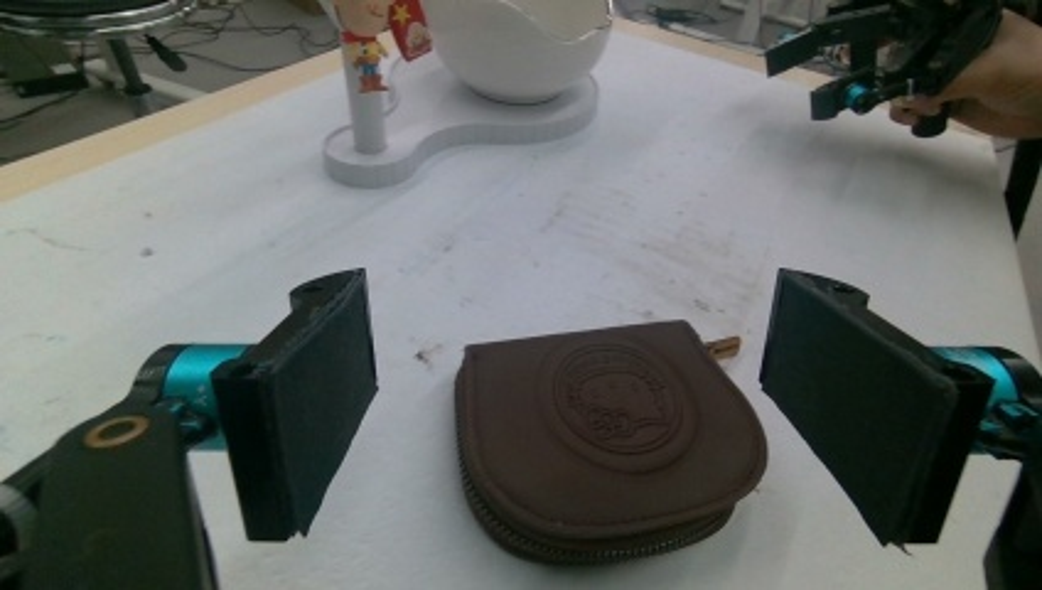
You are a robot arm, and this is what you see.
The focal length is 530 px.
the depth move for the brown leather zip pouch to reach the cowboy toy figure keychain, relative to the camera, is farther
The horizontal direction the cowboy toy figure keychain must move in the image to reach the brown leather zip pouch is right.
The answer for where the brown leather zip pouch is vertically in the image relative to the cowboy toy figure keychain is down.
